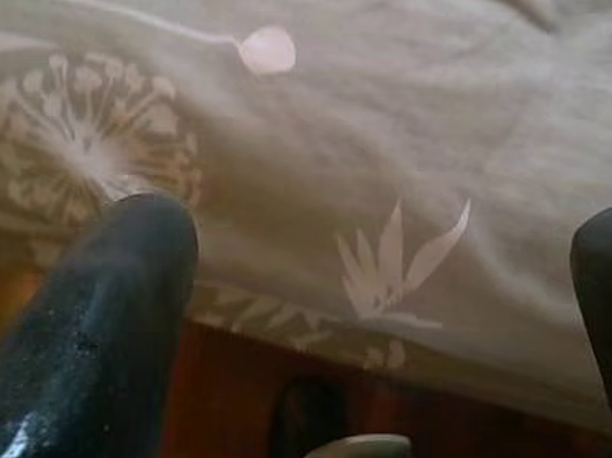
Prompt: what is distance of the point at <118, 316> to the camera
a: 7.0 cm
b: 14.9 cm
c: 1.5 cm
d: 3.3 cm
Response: a: 7.0 cm

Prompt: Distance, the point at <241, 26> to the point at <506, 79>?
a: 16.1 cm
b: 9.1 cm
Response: b: 9.1 cm

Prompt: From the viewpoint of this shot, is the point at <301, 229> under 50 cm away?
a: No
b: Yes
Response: b: Yes

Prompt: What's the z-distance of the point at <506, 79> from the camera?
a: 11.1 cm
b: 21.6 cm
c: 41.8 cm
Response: b: 21.6 cm

